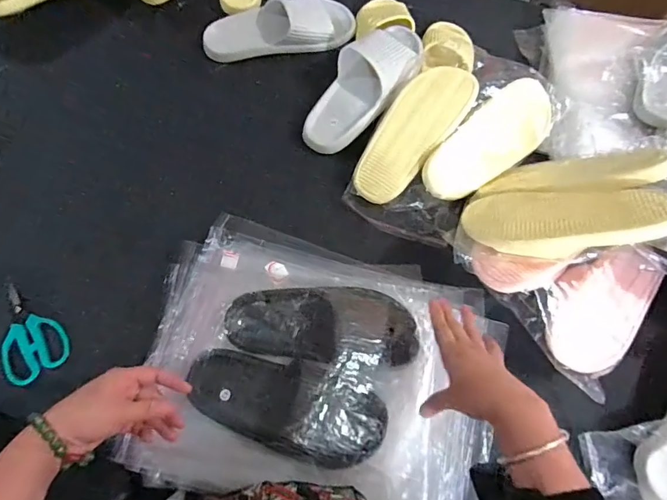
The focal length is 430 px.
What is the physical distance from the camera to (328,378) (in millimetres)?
533

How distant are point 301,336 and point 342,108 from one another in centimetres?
40.3

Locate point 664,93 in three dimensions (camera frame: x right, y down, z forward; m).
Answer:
(0.561, -0.268, 0.733)

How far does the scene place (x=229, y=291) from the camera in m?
0.635

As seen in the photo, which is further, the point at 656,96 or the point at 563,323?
the point at 656,96

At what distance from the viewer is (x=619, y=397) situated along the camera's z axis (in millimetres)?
632

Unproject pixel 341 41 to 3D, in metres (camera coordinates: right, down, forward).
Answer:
(0.014, -0.396, 0.794)

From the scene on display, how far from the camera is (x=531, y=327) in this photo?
57.0 centimetres

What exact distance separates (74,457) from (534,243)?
1.834ft

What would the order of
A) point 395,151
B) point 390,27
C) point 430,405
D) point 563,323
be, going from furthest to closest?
point 390,27 > point 395,151 > point 563,323 > point 430,405

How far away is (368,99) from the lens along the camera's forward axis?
74.2cm

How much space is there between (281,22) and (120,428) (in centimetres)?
66.8

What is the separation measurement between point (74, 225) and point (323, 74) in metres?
0.557

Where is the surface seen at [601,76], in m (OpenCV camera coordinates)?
(0.460, -0.300, 0.737)

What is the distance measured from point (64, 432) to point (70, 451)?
0.020 m

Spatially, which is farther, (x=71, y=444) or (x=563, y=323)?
(x=563, y=323)

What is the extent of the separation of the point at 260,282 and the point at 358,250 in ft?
0.547

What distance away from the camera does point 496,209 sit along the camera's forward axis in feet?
1.989

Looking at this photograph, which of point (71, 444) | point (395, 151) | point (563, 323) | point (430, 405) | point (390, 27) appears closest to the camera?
point (71, 444)

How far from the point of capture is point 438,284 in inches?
26.02

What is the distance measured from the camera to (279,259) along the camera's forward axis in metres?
0.650

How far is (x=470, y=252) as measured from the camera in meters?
0.605
